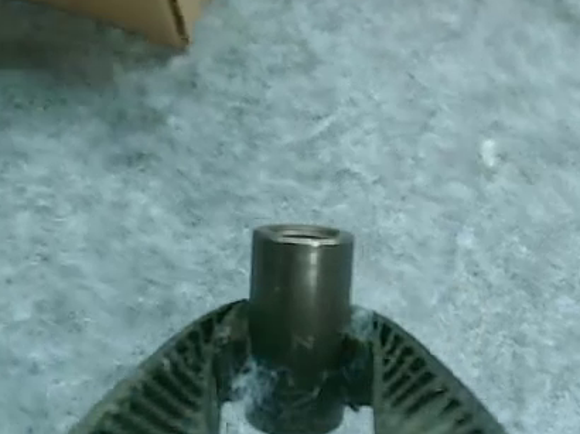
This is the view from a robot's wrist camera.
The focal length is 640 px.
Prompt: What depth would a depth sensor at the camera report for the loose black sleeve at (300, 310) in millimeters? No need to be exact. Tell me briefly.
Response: Roughly 112 mm from the viewpoint.

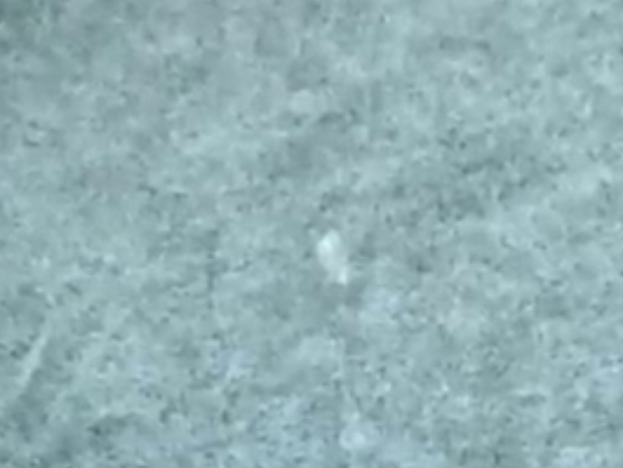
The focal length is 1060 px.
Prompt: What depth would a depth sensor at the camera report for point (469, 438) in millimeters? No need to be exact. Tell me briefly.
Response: Roughly 169 mm from the viewpoint.

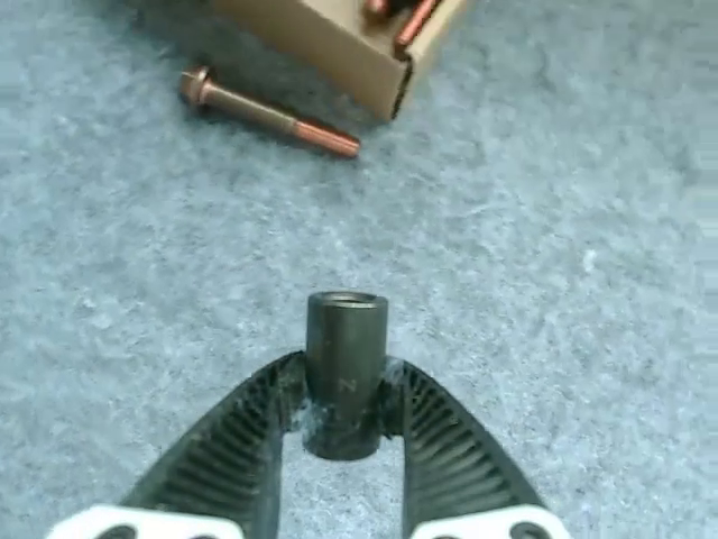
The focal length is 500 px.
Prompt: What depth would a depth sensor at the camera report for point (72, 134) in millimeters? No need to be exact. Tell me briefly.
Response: Roughly 205 mm from the viewpoint.

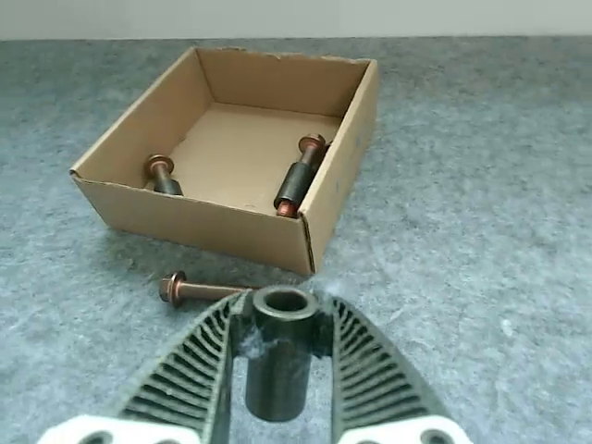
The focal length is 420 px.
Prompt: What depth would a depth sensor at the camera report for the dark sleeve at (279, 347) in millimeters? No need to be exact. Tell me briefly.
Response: Roughly 109 mm from the viewpoint.

